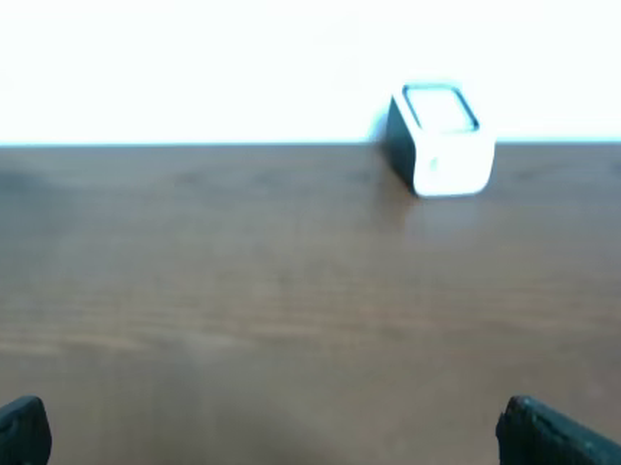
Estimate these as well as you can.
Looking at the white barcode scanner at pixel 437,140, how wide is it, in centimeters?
around 12.2 centimeters
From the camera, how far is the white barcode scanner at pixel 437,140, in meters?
around 0.473 meters
